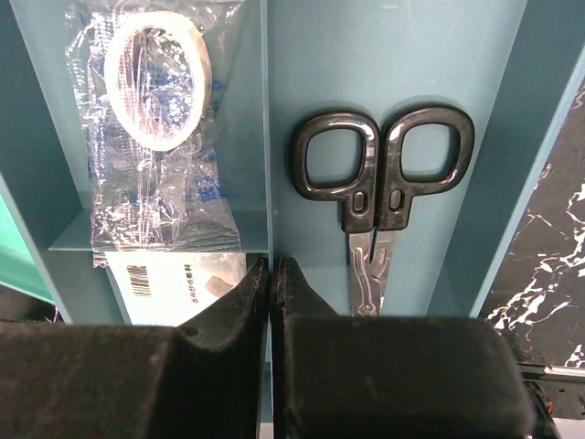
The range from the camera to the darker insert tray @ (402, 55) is 11.7 cm.
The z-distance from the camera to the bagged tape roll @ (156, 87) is 11.2 cm.
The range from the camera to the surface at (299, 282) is 11.0 cm.
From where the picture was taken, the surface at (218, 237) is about 13.4 cm away.
